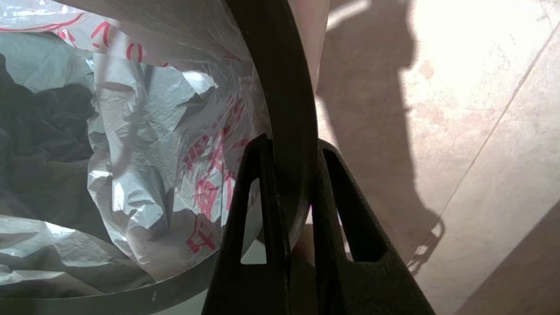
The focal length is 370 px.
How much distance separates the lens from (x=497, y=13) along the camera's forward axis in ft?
1.242

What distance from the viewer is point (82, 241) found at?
19.7 cm

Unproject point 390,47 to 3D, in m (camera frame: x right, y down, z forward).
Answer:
(0.115, -0.116, 0.396)

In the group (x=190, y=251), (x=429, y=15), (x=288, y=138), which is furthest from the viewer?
(x=429, y=15)

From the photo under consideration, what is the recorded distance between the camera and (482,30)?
0.390 m

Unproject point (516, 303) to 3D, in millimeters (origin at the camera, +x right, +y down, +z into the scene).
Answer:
(507, 315, 808)

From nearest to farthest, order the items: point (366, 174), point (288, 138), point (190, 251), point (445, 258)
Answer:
point (288, 138) < point (190, 251) < point (366, 174) < point (445, 258)

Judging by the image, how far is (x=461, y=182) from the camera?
55.3cm

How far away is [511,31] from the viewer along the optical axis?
1.291 ft

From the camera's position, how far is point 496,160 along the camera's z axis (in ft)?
1.722

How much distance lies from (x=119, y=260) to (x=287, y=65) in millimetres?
155

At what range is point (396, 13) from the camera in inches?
14.60

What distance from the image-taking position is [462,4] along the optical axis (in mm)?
369

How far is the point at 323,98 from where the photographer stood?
433 mm

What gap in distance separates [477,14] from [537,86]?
0.447ft

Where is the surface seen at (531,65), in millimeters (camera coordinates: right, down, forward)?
(279, -102, 424)

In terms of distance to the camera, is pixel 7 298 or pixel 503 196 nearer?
pixel 7 298

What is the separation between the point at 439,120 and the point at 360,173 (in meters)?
0.124

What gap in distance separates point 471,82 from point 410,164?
135 millimetres

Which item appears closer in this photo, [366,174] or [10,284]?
[10,284]

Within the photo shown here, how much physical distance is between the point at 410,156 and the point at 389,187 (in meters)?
0.063

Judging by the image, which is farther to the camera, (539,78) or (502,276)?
(502,276)

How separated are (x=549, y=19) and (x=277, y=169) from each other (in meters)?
0.412
